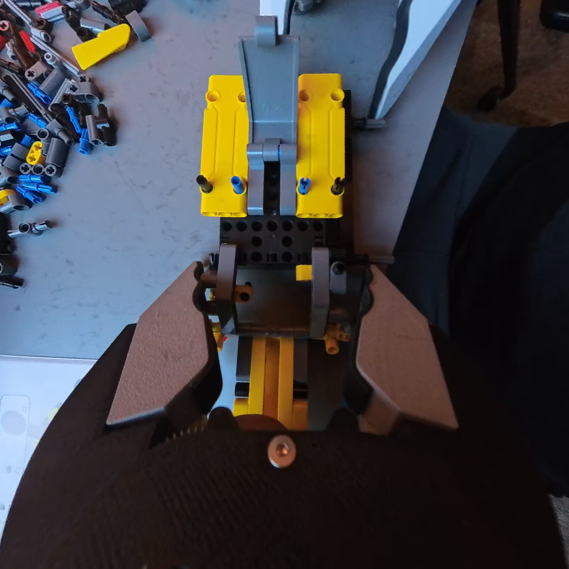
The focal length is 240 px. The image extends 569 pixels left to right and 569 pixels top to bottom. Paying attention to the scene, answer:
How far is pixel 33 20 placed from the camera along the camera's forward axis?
0.158m

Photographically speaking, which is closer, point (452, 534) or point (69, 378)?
point (452, 534)

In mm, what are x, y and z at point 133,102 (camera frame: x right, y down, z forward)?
(-99, -120, 157)

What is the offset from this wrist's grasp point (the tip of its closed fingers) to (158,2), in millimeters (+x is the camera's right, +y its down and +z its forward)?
(-84, -174, 7)

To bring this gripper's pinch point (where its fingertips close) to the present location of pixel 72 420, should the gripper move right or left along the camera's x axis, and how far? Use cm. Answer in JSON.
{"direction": "left", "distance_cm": 5.2}

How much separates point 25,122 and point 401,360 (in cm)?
25.6

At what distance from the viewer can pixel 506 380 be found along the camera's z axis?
188 mm

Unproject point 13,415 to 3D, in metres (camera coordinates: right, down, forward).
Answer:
(-0.166, 0.080, 0.146)

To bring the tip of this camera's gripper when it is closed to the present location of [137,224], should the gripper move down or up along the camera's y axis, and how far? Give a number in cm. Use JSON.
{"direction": "up", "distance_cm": 2.3}

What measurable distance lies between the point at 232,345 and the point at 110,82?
190 millimetres

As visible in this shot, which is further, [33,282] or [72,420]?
[33,282]

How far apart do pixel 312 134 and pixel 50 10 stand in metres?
0.198

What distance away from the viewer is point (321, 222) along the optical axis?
125 millimetres

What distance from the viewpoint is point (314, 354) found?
148 millimetres

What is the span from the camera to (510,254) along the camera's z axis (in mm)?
196

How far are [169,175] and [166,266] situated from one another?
0.194 feet

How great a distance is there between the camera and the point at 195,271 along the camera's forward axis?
0.118 m

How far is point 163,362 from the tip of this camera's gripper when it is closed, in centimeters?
9.6

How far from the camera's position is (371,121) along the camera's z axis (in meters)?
0.146

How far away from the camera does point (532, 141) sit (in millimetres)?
233

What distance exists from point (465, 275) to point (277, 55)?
23.2cm

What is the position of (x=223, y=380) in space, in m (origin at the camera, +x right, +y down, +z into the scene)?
(-0.038, 0.060, 0.147)

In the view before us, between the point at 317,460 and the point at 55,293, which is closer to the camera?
the point at 317,460

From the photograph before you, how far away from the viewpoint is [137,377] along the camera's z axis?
68mm

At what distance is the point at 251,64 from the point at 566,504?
1.425 meters
